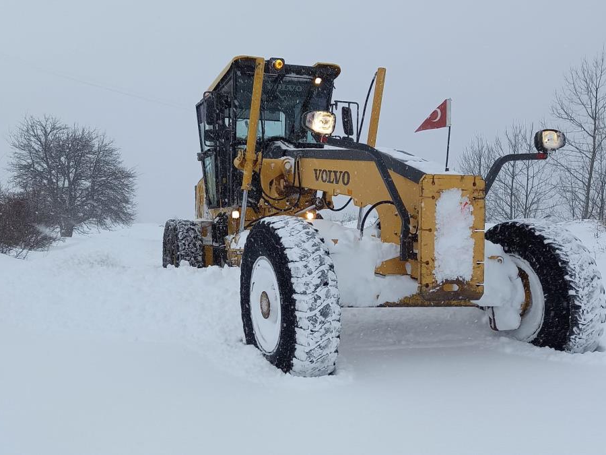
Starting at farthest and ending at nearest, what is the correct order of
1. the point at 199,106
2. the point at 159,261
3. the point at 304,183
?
the point at 159,261 > the point at 199,106 > the point at 304,183

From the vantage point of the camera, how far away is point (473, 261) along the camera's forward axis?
3.31m

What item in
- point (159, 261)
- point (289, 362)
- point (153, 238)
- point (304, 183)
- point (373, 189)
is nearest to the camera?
point (289, 362)

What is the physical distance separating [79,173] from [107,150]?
212 cm

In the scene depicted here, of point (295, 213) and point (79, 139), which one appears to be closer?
point (295, 213)

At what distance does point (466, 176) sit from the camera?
10.9 ft

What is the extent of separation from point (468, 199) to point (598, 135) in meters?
20.7

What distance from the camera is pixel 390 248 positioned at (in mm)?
3634

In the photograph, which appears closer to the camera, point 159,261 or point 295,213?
point 295,213

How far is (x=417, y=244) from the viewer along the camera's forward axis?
3.40m

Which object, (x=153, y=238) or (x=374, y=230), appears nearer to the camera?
(x=374, y=230)

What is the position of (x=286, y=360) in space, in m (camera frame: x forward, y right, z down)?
(3.24, -0.10, 0.82)

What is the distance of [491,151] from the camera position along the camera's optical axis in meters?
27.3

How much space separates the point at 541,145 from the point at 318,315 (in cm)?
201

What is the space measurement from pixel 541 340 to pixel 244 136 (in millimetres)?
4226

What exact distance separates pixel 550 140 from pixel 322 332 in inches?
83.7

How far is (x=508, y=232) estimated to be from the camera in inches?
166

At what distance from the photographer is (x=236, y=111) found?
6.49 metres

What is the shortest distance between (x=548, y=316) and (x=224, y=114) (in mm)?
4431

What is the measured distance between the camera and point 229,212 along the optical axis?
23.4 feet

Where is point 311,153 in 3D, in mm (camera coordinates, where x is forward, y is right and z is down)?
(5083, 79, -718)

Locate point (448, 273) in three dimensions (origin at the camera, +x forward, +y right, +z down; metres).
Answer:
(3.24, 0.88, 0.28)

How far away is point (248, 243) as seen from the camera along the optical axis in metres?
3.92
